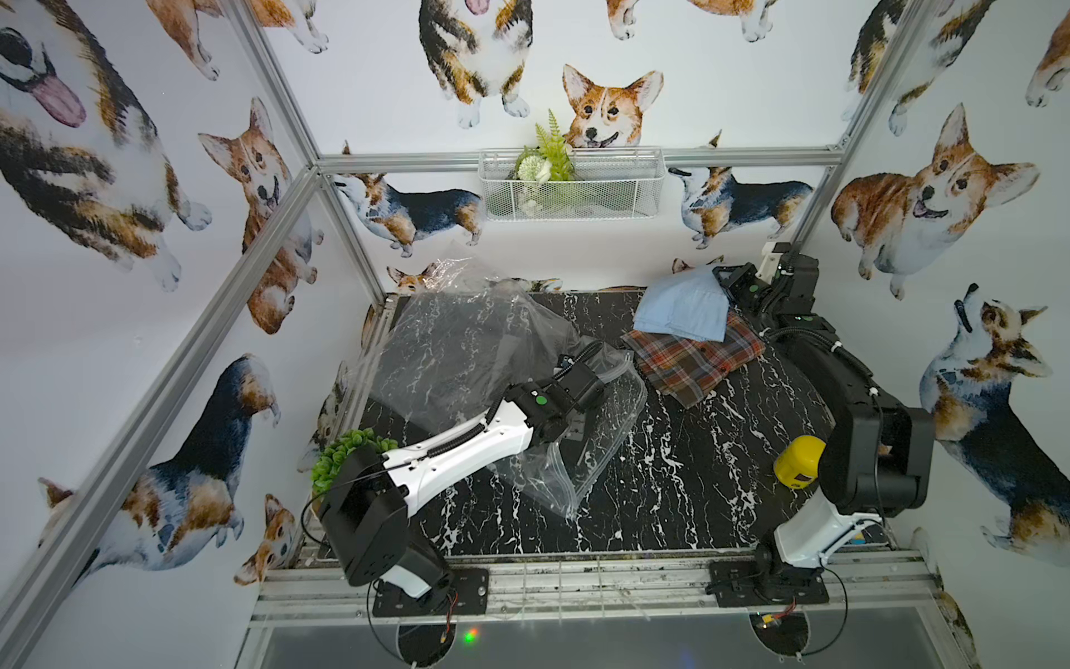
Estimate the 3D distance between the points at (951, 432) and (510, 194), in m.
0.927
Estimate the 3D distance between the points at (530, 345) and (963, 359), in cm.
79.8
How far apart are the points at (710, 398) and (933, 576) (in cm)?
49.7
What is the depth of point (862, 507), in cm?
48.9
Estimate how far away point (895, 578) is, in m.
0.777
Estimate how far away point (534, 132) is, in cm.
80.1
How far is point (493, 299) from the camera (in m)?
1.226
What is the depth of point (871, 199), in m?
0.906
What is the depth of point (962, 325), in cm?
71.0
